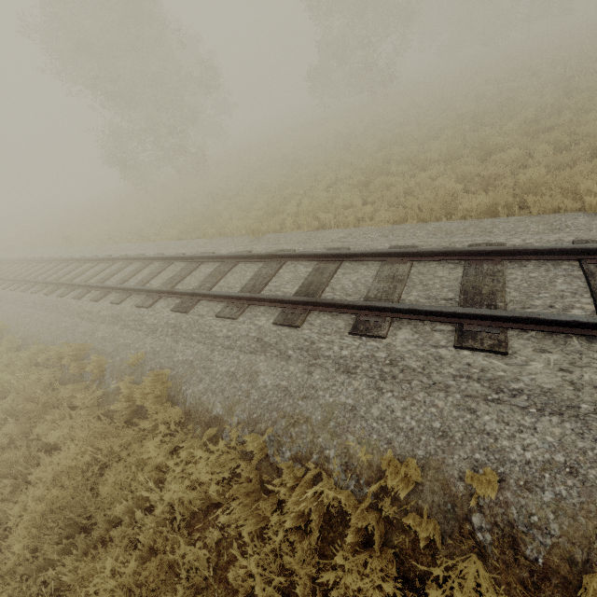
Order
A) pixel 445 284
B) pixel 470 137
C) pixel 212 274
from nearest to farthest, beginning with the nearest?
1. pixel 445 284
2. pixel 212 274
3. pixel 470 137

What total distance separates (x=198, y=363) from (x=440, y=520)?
3972mm

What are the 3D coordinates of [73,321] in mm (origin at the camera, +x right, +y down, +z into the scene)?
(-6091, 618, 8070)

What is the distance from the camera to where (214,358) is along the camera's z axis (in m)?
5.12

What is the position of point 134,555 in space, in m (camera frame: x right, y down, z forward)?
(-1.66, 2.60, 3.02)

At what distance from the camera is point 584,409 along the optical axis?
112 inches

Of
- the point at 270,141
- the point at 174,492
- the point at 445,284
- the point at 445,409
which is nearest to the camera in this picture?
the point at 445,409

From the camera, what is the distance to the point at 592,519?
7.59 ft

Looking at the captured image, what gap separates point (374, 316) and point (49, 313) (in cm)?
976

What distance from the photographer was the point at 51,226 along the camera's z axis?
2525 centimetres

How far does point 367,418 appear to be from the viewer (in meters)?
3.46

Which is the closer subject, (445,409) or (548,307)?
(445,409)

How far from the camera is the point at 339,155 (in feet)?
50.9

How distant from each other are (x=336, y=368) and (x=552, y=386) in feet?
7.69

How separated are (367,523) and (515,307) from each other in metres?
3.18

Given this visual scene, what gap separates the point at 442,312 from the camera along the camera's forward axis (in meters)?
3.95

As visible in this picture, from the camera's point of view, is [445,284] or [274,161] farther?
[274,161]

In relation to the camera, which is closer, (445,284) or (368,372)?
(368,372)

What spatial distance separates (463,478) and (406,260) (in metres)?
3.56

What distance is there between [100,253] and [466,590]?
1466 centimetres

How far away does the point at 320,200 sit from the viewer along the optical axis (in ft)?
31.5

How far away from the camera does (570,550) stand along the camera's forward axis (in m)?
2.31

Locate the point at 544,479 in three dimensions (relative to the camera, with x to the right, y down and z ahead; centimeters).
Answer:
(211, 156, 257)
